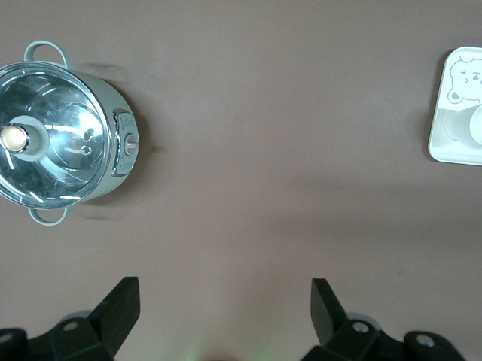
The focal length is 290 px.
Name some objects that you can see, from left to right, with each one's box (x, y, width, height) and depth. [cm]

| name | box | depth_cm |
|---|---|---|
| electric cooking pot | [0, 41, 139, 185] | 56.3 |
| white tray | [429, 47, 53, 118] | 57.5 |

